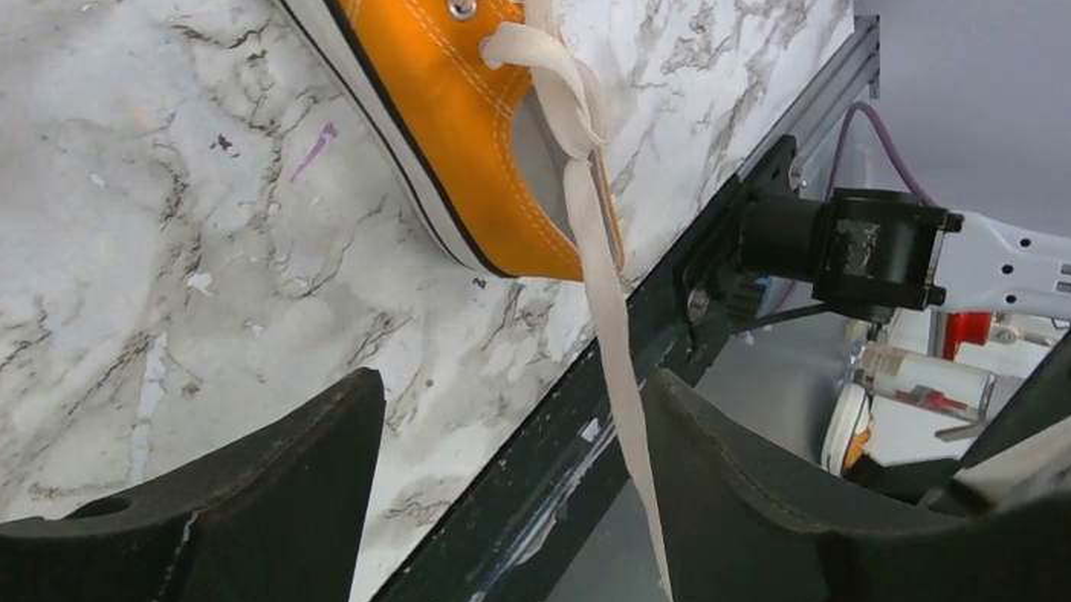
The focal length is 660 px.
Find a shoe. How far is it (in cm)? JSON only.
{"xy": [414, 0], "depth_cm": 21.4}
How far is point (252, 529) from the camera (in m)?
0.080
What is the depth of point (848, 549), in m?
0.052
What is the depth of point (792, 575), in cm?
6.3
